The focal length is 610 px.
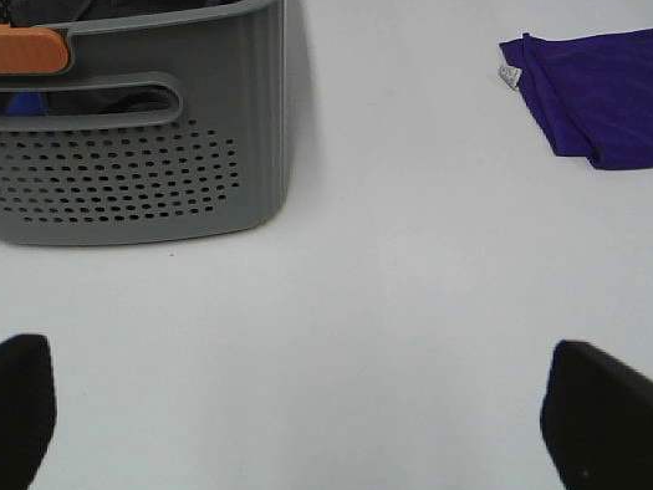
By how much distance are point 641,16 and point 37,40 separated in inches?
22.27

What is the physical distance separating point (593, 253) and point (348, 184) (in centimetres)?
18.2

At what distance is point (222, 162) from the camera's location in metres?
0.386

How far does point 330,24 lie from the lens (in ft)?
2.018

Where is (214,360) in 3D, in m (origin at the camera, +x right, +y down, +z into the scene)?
(-0.072, 0.073, 0.394)

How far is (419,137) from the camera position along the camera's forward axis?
0.513 meters

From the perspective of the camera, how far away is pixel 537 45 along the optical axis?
1.888ft

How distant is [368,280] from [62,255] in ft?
0.734

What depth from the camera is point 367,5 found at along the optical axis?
2.077ft

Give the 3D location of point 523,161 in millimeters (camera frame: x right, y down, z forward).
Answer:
(157, -67, 495)

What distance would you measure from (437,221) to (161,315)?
20.9cm

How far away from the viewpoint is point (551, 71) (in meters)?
0.549

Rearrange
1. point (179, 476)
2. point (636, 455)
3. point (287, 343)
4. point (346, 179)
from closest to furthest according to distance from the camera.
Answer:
point (636, 455) → point (179, 476) → point (287, 343) → point (346, 179)

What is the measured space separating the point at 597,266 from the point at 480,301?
0.087 metres

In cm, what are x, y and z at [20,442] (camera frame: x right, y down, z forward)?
(-5.3, 3.4, 10.7)

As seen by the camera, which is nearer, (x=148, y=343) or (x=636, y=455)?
(x=636, y=455)

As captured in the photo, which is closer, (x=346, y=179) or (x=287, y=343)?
(x=287, y=343)

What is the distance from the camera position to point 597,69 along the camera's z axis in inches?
21.57

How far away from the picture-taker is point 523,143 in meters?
0.508

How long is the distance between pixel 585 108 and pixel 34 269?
451mm

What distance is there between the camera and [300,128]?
0.526m

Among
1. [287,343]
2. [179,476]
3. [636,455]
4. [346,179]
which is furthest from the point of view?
[346,179]
